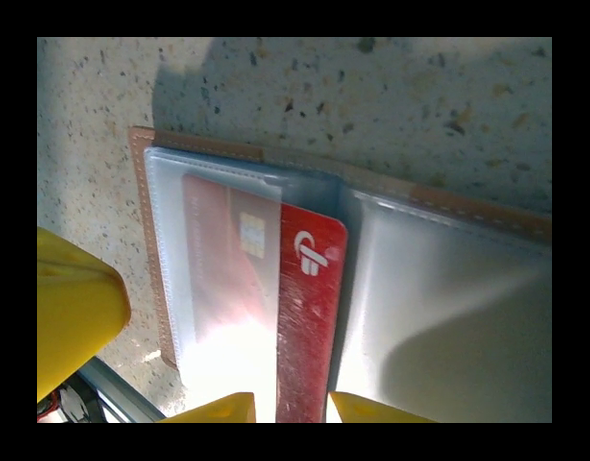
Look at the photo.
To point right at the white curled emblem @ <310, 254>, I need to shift 0.4 cm to the right and 3.7 cm up.
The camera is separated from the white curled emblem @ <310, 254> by 8.7 cm.
